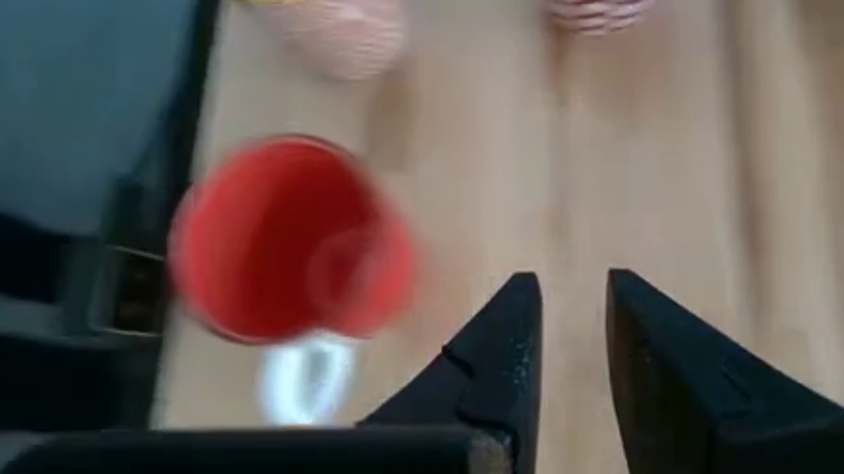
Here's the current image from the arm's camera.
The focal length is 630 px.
> Estimate the left/right move needed to align the gripper with the round coffee mug at (291, 250). Round it.
13 centimeters to the left
> Is the round coffee mug at (291, 250) beyond where the jaws end up after a 40 centimeters advance along their pointing direction?
No
